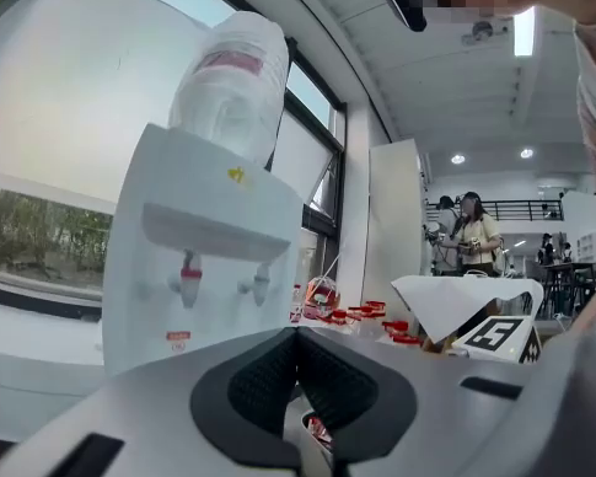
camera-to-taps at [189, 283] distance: 0.2 m
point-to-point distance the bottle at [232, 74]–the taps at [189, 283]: 0.4 m
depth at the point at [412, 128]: 2.4 m
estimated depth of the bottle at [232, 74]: 0.3 m
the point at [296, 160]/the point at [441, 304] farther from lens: the point at [296, 160]
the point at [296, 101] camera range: 1.2 m
